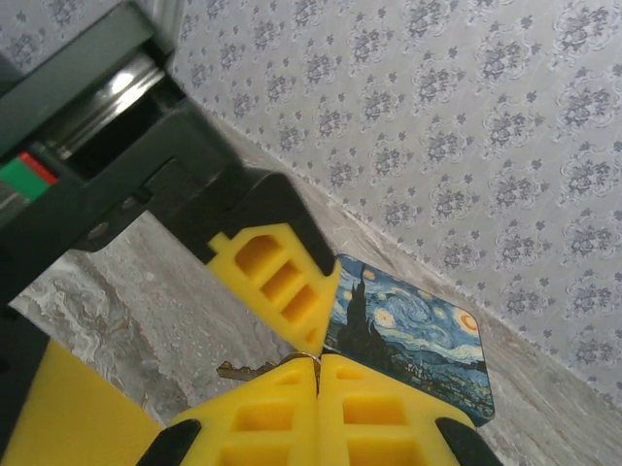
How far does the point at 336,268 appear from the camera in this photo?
0.350 feet

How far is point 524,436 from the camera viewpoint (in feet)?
1.377

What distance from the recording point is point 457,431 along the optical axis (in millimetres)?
59

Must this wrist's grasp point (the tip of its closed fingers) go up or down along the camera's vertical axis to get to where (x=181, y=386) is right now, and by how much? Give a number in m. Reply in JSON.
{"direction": "down", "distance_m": 0.092}

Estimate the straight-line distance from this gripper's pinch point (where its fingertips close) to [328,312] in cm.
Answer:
2.2

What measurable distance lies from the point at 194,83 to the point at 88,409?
74.4 centimetres

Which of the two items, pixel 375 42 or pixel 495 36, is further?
pixel 375 42

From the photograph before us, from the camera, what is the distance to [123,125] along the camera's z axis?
0.066 m

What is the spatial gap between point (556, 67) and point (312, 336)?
0.511 meters

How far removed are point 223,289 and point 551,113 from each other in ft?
1.498

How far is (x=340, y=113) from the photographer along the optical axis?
61.4 centimetres

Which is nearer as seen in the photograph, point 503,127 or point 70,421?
point 70,421

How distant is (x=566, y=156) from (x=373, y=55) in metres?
0.297

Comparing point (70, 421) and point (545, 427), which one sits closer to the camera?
point (70, 421)

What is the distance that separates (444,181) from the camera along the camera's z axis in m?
0.570

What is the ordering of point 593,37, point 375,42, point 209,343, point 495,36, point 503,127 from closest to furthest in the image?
1. point 209,343
2. point 593,37
3. point 495,36
4. point 503,127
5. point 375,42

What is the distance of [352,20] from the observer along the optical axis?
0.556 meters

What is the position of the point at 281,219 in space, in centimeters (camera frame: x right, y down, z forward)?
(-0.7, -0.3, 8.3)

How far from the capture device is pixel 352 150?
0.626m

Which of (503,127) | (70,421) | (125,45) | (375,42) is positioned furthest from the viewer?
(375,42)

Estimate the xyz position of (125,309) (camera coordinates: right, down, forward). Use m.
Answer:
(-0.171, 0.069, 0.345)

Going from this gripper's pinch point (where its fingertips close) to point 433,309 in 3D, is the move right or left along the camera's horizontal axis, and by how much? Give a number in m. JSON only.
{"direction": "right", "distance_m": 0.128}

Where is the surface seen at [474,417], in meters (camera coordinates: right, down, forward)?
(0.137, 0.156, 0.317)

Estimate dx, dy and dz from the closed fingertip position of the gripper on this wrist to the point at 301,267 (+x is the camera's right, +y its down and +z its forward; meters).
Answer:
(-0.004, -0.027, 0.003)

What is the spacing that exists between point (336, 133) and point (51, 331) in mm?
480

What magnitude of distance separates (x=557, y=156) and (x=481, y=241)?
0.153 m

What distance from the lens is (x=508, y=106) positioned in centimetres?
49.6
